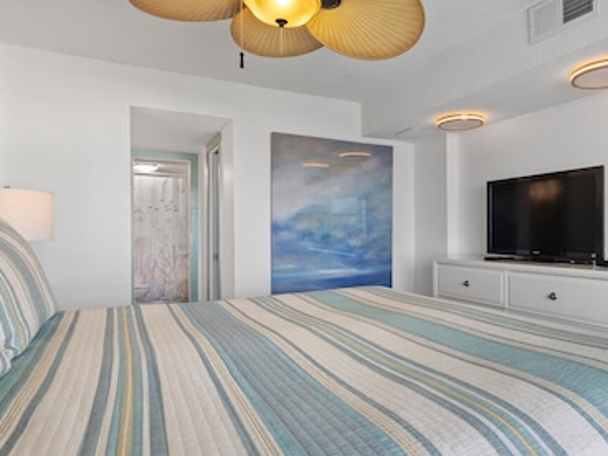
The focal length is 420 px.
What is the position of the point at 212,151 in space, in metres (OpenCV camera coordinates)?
(-0.90, -0.81, 4.61)

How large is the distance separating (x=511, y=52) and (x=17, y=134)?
3.23 meters

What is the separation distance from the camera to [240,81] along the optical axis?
3650mm

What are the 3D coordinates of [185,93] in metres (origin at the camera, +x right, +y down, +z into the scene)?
(-0.90, -1.07, 3.54)

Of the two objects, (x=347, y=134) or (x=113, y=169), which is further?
(x=347, y=134)

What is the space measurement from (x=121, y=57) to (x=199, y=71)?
524 mm

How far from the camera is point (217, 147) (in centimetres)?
439

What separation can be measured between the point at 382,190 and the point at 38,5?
287cm

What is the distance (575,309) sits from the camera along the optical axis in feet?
7.78

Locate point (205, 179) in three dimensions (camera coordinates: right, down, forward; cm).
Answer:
(-108, -57, 514)

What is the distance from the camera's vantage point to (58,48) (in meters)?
3.15

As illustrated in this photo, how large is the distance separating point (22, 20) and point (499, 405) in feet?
10.5

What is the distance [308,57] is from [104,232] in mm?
1931

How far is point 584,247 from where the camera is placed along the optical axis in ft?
8.35

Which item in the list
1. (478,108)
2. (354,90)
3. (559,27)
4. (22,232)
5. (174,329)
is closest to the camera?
(174,329)

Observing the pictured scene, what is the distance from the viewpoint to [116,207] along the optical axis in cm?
335

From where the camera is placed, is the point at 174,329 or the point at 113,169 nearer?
the point at 174,329

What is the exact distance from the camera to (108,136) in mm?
3345

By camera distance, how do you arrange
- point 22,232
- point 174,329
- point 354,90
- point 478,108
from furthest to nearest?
point 354,90 > point 478,108 > point 22,232 > point 174,329

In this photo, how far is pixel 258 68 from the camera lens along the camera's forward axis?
131 inches

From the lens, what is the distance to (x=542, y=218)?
9.40 feet

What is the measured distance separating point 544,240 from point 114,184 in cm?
316

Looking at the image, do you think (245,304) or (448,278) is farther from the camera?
(448,278)
